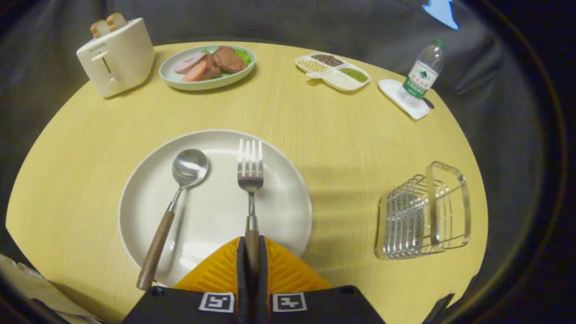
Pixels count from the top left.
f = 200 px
The spoon at 176,198 has a depth from the camera of 194 millimetres.
Comparing the divided snack dish at 333,70 and point 376,200, the more distant object is the divided snack dish at 333,70.
Looking through the camera, the cream toaster at 116,56 is about 212 millimetres away.
Looking through the camera, point 407,117 is about 380 millimetres away.
Along the optical axis, point 120,83 is offset behind the white round plate at 282,207 by 49 millimetres.
The distance between the camera and point 124,109 comes out to 281 millimetres.
